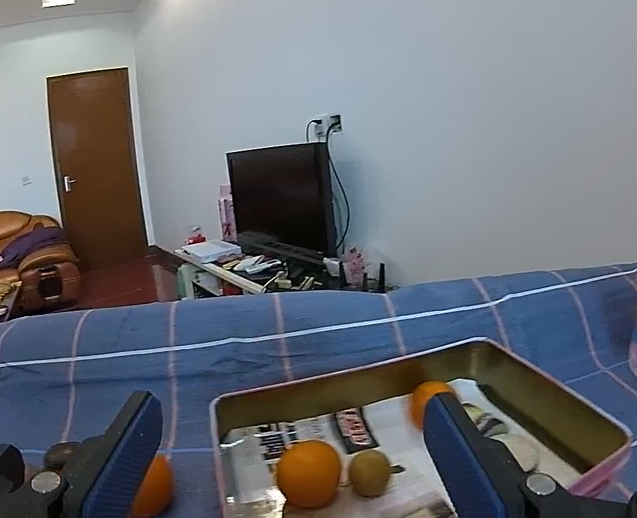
Query: Straight-line distance, the surface at (252, 145) to the surface at (401, 109), in metres? Return JSON.
Result: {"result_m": 1.07}
Query: Of the two, the surface at (108, 262) and the surface at (476, 46), which one is farther back? Return JSON.
Result: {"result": "surface at (108, 262)"}
Query: Is the surface at (252, 145) or the surface at (401, 109) the nearer one? Return JSON.
Result: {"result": "surface at (401, 109)"}
